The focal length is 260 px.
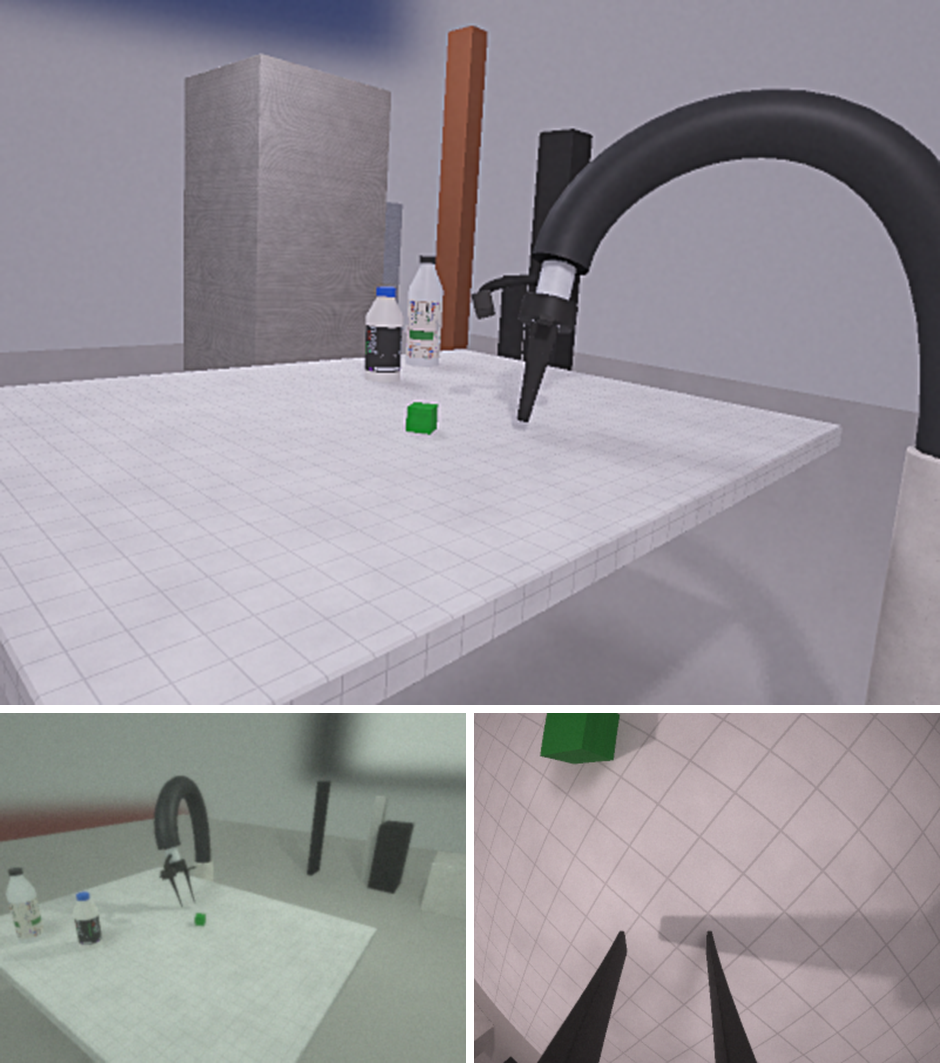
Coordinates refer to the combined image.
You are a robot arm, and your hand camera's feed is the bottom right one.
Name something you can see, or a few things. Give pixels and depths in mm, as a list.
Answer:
- block [579, 732]: 99 mm

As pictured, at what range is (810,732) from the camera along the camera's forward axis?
0.10 metres

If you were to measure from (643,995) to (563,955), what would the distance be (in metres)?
0.07

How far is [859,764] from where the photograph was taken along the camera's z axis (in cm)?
10.3

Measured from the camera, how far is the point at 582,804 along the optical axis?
137 mm

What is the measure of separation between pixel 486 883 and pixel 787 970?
0.24 metres

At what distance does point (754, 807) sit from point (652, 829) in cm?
5.2

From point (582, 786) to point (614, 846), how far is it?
4.3 cm

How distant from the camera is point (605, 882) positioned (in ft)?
0.47

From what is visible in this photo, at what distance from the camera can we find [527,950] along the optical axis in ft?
0.57

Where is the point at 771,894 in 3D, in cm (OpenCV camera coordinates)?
(3.1, 0.3, 12.6)

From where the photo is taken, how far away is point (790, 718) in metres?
0.11

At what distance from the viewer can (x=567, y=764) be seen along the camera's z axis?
0.438 feet

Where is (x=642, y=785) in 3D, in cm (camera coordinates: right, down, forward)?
(-3.2, -5.4, 12.8)

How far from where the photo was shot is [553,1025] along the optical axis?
0.19 meters
